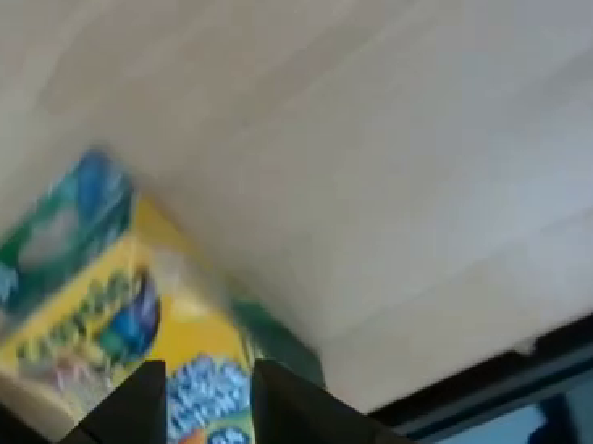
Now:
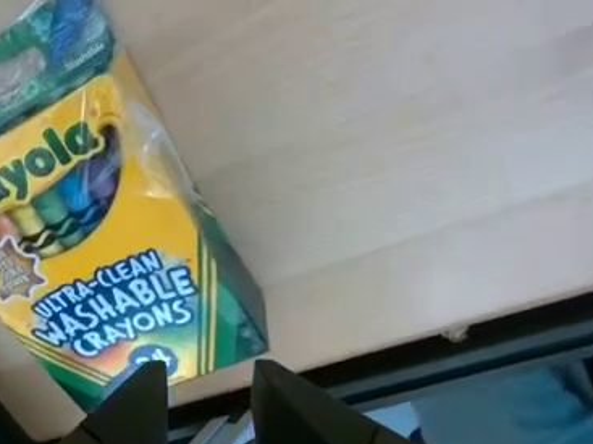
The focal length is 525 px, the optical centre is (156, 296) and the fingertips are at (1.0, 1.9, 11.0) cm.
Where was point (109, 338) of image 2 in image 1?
[184, 429]
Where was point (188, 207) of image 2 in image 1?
[225, 313]
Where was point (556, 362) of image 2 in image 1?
out of view
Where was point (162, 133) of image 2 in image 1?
[188, 263]
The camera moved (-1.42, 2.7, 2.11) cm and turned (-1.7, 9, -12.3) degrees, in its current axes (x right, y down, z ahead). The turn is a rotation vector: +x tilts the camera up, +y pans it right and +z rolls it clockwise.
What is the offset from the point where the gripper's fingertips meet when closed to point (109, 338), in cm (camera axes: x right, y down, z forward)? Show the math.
Match in image 1: (184, 429)
Lens distortion: small
Without the rotation = (184, 429) rotated by (1.7, -9, 12.3) degrees = (75, 408)
Disparity in y = 408 − 338 = 70 px
Pixels from centre = 408 − 296 = 112 px
Depth = (focal length × move down − pixels from centre × move ahead) ÷ disparity = (525 × 2.7 − 112 × 2.11) ÷ 70 = (1417.5 − 236.32) ÷ 70 = 1181.18 ÷ 70 = 16.9 cm
Right of the camera = (x − centre x) × depth ÷ focal length = (109 − 156) × 16.9 ÷ 525 = -1.5 cm
Down from the camera = (y − centre y) × depth ÷ focal length = (338 − 296) × 16.9 ÷ 525 = 1.4 cm
From the fingertips = (right, down, depth) − fingertips = (-1.5, 1.4, 16.9) − (1.0, 1.9, 11.0) = (-2.5, -0.5, 5.9) cm
Between the fingers? no
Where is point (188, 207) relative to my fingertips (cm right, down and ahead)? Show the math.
Match in image 1: (225, 313)
Lens distortion: small
Without the rotation = (225, 313) rotated by (1.7, -9, 12.3) degrees = (139, 303)
Disparity in y = 303 − 207 = 96 px
Pixels from centre = 303 − 296 = 7 px
Depth = (focal length × move down − pixels from centre × move ahead) ÷ disparity = (525 × 2.7 − 7 × 2.11) ÷ 96 = (1417.5 − 14.77) ÷ 96 = 1402.73 ÷ 96 = 14.6 cm
Right of the camera = (x − centre x) × depth ÷ focal length = (188 − 156) × 14.6 ÷ 525 = 0.9 cm
Down from the camera = (y − centre y) × depth ÷ focal length = (207 − 296) × 14.6 ÷ 525 = -2.5 cm
From the fingertips = (right, down, depth) − fingertips = (0.9, -2.5, 14.6) − (1.0, 1.9, 11.0) = (-0.1, -4.4, 3.6) cm
Between the fingers? no
